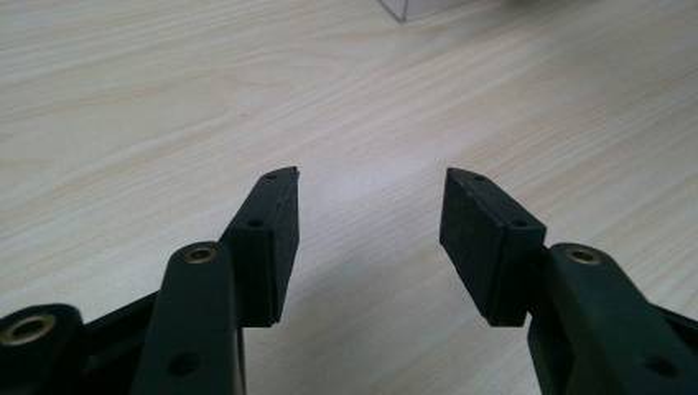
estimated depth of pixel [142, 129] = 15.4 cm
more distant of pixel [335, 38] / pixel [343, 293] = pixel [335, 38]
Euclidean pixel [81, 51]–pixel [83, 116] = 4.4 cm
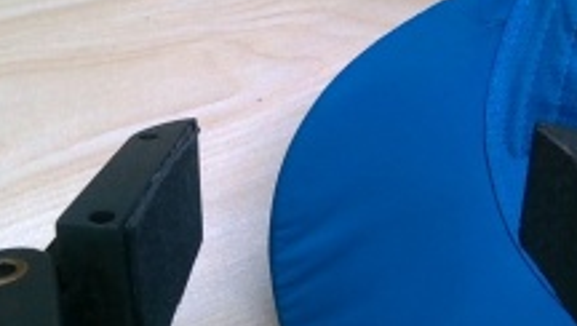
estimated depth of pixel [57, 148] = 18.0 cm
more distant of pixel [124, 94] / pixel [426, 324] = pixel [124, 94]
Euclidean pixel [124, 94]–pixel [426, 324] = 11.8 cm
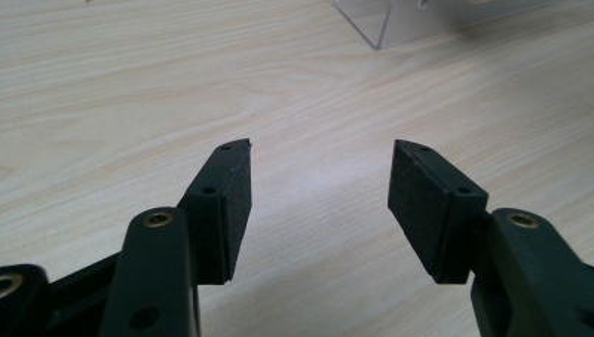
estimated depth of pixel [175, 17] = 23.2 cm
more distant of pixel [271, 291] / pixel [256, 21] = pixel [256, 21]
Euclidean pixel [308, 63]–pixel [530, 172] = 14.8 cm
